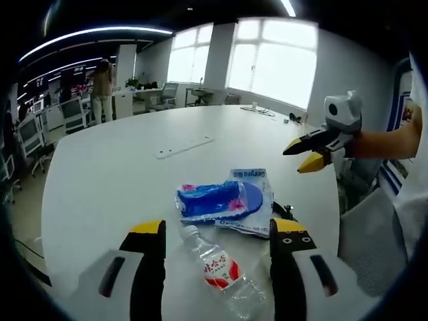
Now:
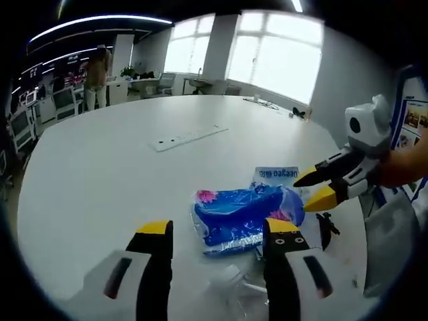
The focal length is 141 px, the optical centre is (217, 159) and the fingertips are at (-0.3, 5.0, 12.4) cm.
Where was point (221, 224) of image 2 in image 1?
[195, 204]
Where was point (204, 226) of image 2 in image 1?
[183, 204]
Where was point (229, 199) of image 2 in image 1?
[204, 190]
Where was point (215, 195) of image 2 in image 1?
[195, 188]
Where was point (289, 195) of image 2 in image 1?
[244, 188]
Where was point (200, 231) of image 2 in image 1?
[180, 209]
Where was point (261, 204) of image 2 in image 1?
[221, 193]
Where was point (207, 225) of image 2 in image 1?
[185, 204]
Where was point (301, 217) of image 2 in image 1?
[257, 206]
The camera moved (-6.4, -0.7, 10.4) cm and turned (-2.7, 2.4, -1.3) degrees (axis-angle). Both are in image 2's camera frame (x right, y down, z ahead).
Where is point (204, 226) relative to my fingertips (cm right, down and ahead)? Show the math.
In image 1: (183, 204)
Lens distortion: small
With the camera's turn undone = (183, 204) rotated by (2.7, -2.4, 1.3) degrees = (176, 196)
Disparity in y = 196 - 226 = -30 px
Pixels from centre = 196 - 159 = 37 px
Depth = (focal length * move down - pixels from centre * move ahead) / disparity = (141 * (-0.7) - 37 * 10.4) / (-30) = (-98.7 - 384.8) / (-30) = -483.5 / (-30) = 16.1 cm
Right of the camera ≈ -1.6 cm
Down from the camera ≈ 8.4 cm
From the fingertips = (right, down, depth) - fingertips = (-1.6, 8.4, 16.1) - (-0.3, 5.0, 12.4) = (-1.3, 3.4, 3.7) cm
Is that point where the fingertips would close? no
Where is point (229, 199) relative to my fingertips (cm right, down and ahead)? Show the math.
In image 1: (204, 190)
Lens distortion: small
With the camera's turn undone = (204, 190) rotated by (2.7, -2.4, 1.3) degrees = (198, 183)
Disparity in x = 198 - 229 = -31 px
Pixels from centre = 198 - 217 = -19 px
Depth = (focal length * move right - pixels from centre * move ahead) / disparity = (141 * (-6.4) - (-19) * 10.4) / (-31) = (-902.4 - (-197.6)) / (-31) = -704.8 / (-31) = 22.7 cm
Right of the camera ≈ 2.0 cm
Down from the camera ≈ 6.7 cm
From the fingertips = (right, down, depth) - fingertips = (2.0, 6.7, 22.7) - (-0.3, 5.0, 12.4) = (2.3, 1.7, 10.3) cm
Is that point where the fingertips would close? no
